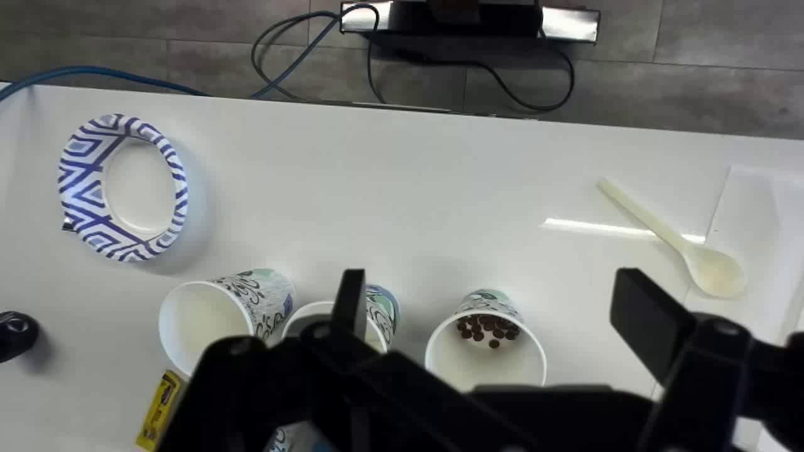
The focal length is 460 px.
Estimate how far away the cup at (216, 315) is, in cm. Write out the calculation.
Actual size ≈ 12.8 cm
Endpoints: (161, 341), (290, 281)
Apparent size = √((290 − 161)² + (341 − 281)²) = 142 px
Depth = focal length × actual size ÷ apparent size = 460 × 12.8 ÷ 142 = 41.5 cm
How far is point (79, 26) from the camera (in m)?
1.497
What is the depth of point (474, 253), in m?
0.441
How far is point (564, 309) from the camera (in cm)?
43.0
